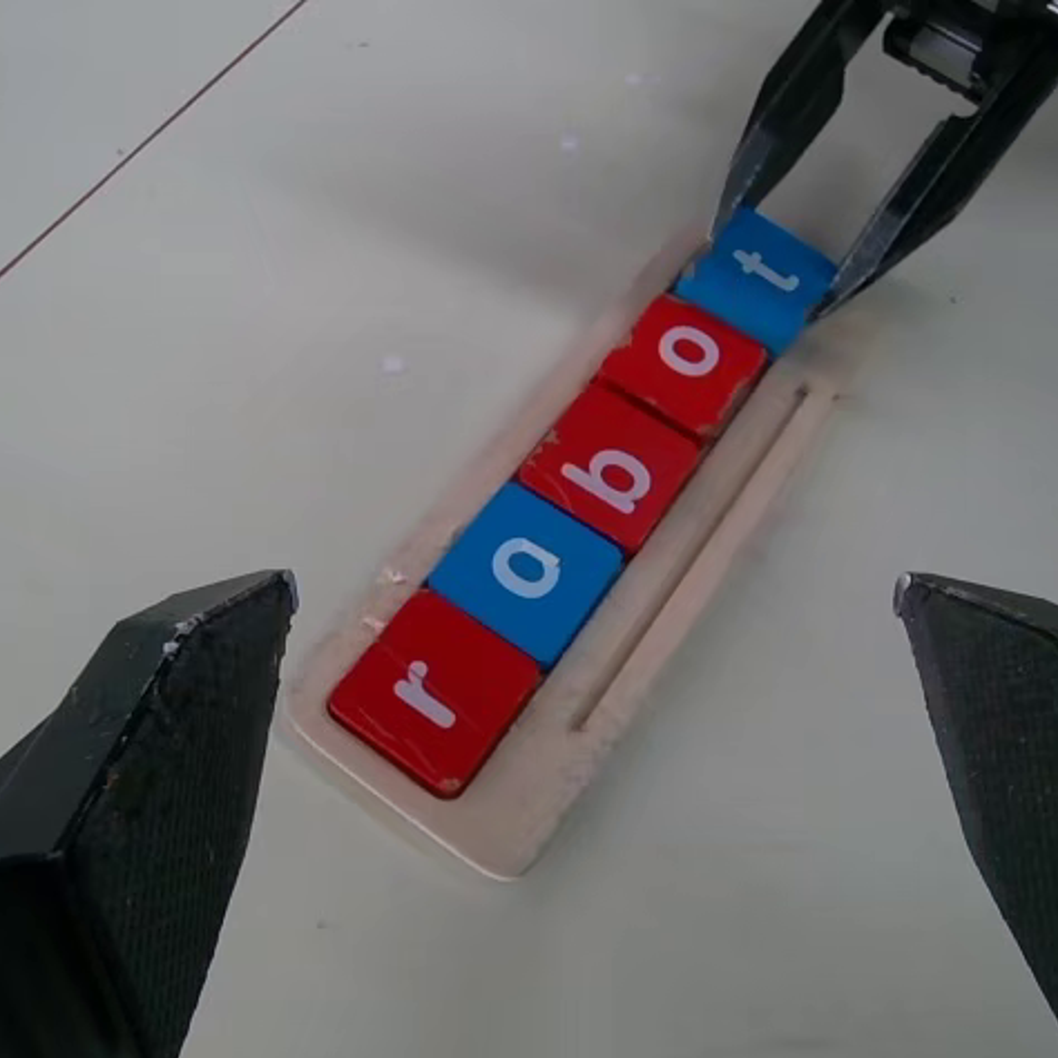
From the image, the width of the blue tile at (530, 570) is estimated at 3.2 cm.
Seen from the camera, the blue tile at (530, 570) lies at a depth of 18.7 cm.
